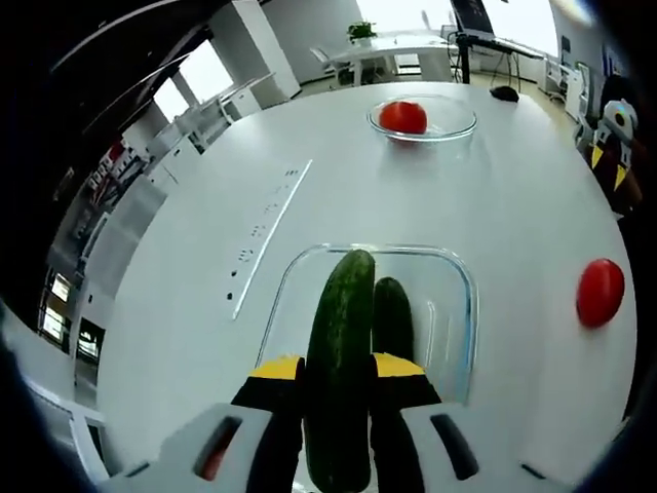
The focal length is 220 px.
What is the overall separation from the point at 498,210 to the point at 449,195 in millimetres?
67

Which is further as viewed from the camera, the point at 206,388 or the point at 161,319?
the point at 161,319

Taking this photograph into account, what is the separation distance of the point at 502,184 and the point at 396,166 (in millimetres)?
157

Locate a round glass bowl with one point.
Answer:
(452, 121)

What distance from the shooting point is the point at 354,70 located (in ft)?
5.002

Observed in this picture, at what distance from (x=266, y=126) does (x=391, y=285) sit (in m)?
0.634

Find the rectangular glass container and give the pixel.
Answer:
(452, 269)

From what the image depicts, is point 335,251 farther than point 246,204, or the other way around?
point 246,204

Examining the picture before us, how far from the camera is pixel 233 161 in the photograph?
1.640ft

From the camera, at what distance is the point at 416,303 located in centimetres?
18.5

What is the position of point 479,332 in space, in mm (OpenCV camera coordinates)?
(127, 72, 151)

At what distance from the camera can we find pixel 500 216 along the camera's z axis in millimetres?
198

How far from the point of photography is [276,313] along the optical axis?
22.5 centimetres

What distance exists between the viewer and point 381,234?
237 millimetres

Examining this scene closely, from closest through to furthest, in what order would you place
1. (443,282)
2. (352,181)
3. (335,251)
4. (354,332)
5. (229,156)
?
(354,332) → (443,282) → (335,251) → (352,181) → (229,156)

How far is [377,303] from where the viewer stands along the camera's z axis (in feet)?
0.530

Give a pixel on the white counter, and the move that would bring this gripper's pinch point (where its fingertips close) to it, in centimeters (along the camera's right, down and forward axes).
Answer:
(492,194), offset (20.1, -12.2, 9.2)

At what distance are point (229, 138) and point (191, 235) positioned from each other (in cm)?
49.7

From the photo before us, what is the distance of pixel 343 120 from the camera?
42.7cm

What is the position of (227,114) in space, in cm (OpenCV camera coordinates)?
(-128.9, -162.3, 198.4)
